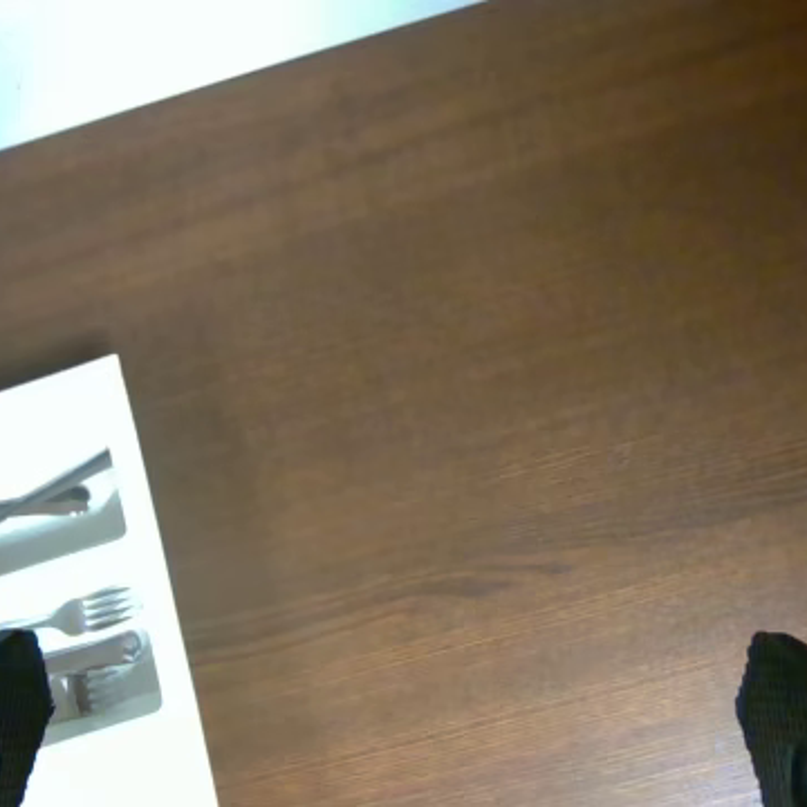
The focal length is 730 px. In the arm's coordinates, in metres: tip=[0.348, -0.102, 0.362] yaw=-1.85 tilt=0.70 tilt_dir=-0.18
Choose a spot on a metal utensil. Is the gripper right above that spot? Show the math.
Metal utensil: at (101, 608)
Spot straight below the gripper: (434, 613)
Error right in the image ~ -0.214 m
Error up in the image ~ 0.000 m
Image right, in the arm's axes = (cos(yaw), sin(yaw)) = (cos(-1.85), sin(-1.85)) = (-0.276, -0.961)
Image up, in the arm's axes = (-sin(yaw), cos(yaw)) = (0.961, -0.276)
Move = error right * image right + error up * image up = -0.214 * (-0.276, -0.961) + 0.000 * (0.961, -0.276) = (0.059, 0.206) m
New position = tip + move = (0.348, -0.102) + (0.059, 0.206) = (0.407, 0.104) m
Distance to move = sqrt(0.059**2 + 0.206**2) = 0.214 m
Lined up (within 0.02 m)? 0.214 >= 0.02, so no
